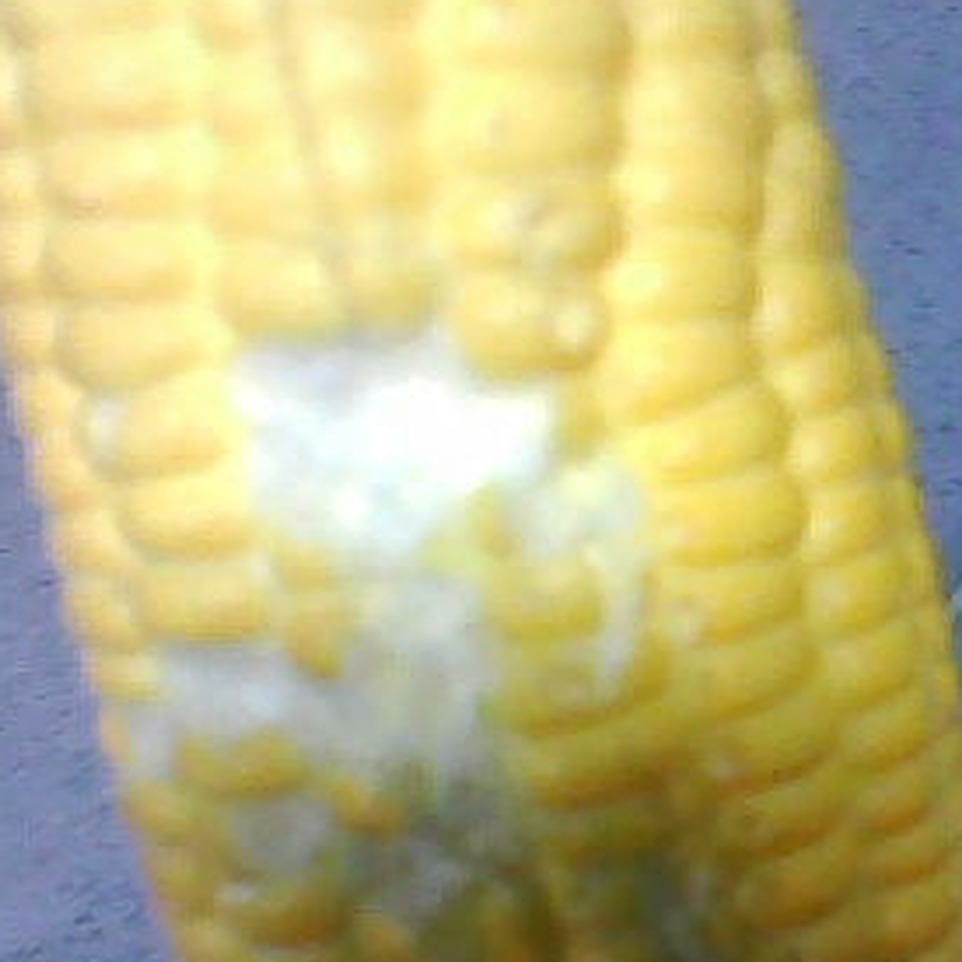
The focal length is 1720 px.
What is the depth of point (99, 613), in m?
0.096
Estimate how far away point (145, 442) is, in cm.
9.1
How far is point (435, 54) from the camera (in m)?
0.085
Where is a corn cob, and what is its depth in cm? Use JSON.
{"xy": [404, 232], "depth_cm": 8.7}
